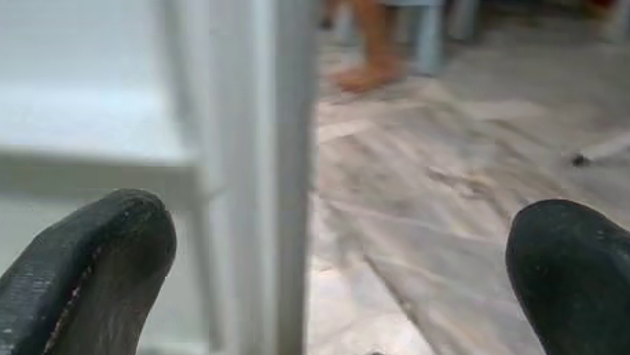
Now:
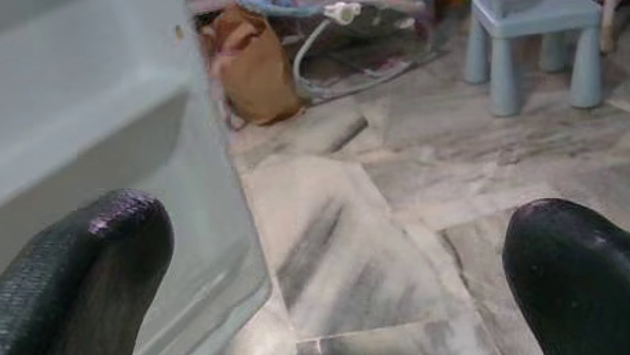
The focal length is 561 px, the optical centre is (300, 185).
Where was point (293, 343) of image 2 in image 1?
hidden
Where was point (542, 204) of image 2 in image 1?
on the gripper
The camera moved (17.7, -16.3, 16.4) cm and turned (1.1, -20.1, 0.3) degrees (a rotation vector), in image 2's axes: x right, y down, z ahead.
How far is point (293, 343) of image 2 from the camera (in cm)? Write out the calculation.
In image 1: hidden, so can't triangulate
Depth ≈ 106.1 cm
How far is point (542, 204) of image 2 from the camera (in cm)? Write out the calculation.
In image 1: it moves with the camera, so can't triangulate
Depth ≈ 10.8 cm
